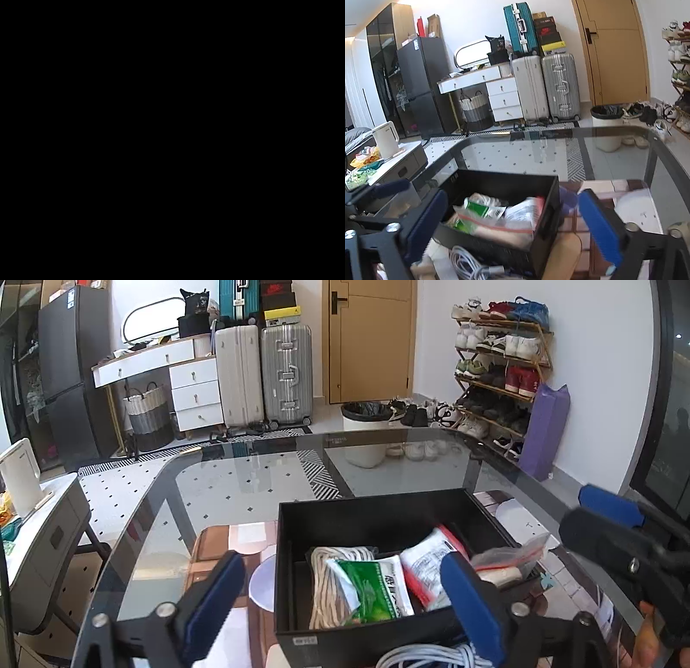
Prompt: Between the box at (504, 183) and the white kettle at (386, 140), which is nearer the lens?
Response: the box

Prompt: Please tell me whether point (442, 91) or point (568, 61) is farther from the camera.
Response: point (442, 91)

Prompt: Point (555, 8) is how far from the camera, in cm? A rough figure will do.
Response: approx. 177 centimeters

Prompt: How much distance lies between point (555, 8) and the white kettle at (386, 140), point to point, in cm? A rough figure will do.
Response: approx. 233 centimeters

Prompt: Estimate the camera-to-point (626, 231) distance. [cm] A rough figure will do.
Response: approx. 6 centimeters

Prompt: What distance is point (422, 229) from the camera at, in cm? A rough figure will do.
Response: approx. 7 centimeters

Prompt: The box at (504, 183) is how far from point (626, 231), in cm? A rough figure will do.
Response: approx. 22 centimeters

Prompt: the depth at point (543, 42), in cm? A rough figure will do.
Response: approx. 172 centimeters

